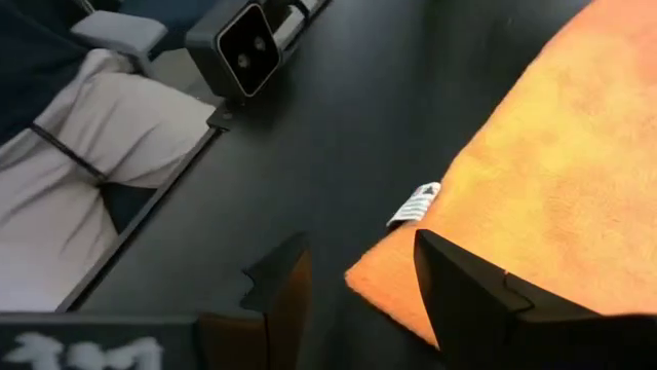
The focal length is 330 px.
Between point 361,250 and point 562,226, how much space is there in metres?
0.085

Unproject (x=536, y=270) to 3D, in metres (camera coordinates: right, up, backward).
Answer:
(0.081, -0.033, -0.129)

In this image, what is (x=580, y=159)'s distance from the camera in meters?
0.151

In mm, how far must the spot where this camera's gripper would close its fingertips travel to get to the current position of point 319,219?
55

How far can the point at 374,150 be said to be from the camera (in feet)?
0.584

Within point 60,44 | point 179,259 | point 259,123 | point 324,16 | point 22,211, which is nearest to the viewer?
point 179,259

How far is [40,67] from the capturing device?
1.968 ft

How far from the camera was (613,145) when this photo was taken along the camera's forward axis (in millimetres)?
151

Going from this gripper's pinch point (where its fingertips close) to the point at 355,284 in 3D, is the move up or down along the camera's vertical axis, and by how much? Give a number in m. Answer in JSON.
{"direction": "down", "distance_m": 0.022}

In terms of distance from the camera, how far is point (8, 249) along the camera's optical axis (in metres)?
0.499

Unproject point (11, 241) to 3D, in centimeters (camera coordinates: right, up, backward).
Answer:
(-49.1, -8.3, -50.7)

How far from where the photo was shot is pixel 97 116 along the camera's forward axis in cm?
62.7

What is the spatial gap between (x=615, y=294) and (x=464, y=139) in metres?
0.089

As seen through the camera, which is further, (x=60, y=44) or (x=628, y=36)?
(x=60, y=44)

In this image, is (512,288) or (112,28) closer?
(512,288)

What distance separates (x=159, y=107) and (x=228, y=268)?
583 mm

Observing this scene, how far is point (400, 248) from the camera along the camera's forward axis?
0.142 meters

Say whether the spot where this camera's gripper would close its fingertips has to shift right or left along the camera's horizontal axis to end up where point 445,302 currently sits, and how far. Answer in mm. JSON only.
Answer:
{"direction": "right", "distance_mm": 19}

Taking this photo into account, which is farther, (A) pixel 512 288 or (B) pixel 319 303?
(B) pixel 319 303

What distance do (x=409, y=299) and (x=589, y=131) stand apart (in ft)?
0.394

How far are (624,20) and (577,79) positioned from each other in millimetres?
59

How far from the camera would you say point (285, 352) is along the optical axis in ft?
0.239

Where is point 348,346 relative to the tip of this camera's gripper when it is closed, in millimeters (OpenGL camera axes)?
(-3, -44, -20)

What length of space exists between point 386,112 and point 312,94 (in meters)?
0.050

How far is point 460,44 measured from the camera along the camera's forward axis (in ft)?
0.695

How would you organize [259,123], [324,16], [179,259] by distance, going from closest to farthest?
[179,259], [259,123], [324,16]

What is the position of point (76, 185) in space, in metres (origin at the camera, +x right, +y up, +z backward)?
(-0.478, 0.003, -0.620)
